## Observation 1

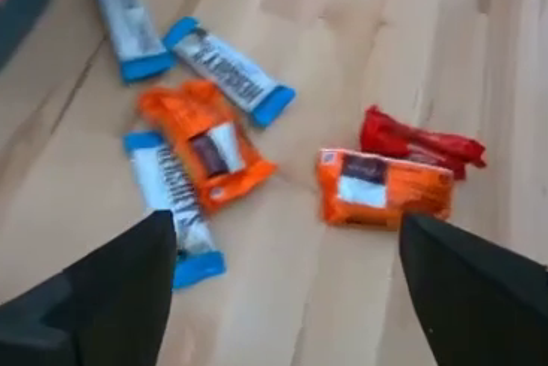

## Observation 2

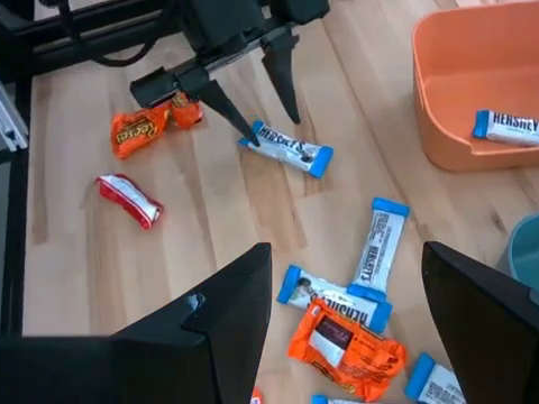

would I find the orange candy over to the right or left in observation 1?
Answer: Left.
